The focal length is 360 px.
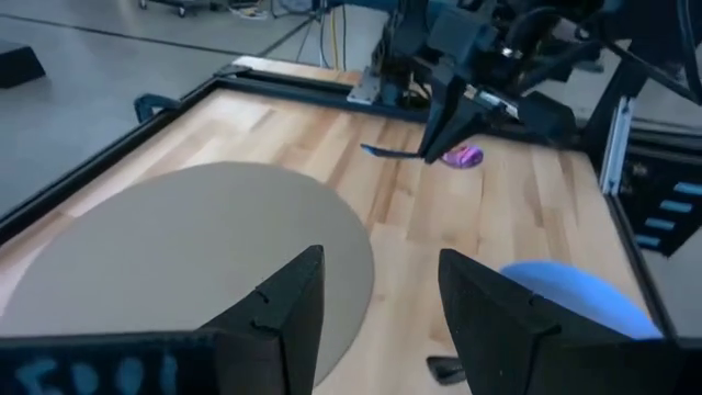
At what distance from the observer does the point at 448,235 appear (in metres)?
0.457

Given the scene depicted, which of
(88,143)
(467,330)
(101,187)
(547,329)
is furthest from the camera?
(88,143)

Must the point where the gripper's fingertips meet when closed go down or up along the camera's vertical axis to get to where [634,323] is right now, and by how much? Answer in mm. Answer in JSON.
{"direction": "down", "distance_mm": 85}

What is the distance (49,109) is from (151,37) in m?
1.360

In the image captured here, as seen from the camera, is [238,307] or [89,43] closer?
[238,307]

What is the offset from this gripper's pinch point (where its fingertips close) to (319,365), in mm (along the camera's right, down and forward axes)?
(-42, 133, 216)

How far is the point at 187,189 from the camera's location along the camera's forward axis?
49.5 centimetres

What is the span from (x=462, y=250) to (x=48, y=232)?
0.505 meters

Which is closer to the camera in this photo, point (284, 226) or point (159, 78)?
point (284, 226)

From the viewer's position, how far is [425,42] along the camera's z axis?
34.4cm

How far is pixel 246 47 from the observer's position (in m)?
3.188

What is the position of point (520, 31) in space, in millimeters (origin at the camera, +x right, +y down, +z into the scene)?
(131, -133, 277)

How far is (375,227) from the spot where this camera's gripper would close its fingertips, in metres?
0.352

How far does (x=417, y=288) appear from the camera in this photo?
39.5cm

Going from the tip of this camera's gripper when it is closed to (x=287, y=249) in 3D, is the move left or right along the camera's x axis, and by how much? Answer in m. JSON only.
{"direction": "left", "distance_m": 0.089}

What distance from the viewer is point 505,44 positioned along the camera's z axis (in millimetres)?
269

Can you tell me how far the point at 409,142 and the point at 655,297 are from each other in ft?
1.283

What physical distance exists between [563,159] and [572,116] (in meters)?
0.377

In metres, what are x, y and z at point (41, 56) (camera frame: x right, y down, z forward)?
(-2.490, -1.146, 2.797)

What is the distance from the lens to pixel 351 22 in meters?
1.231

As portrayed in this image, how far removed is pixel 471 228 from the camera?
18.41 inches

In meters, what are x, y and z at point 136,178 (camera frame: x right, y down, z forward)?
(-0.314, -0.032, 0.509)

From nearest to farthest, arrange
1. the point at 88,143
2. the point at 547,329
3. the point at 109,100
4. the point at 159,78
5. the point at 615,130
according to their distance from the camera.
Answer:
the point at 547,329 → the point at 615,130 → the point at 88,143 → the point at 109,100 → the point at 159,78

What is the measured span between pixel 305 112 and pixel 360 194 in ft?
0.842

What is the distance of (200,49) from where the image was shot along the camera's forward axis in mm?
3098

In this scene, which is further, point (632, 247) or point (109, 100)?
point (109, 100)

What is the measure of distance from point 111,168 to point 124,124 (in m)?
1.976
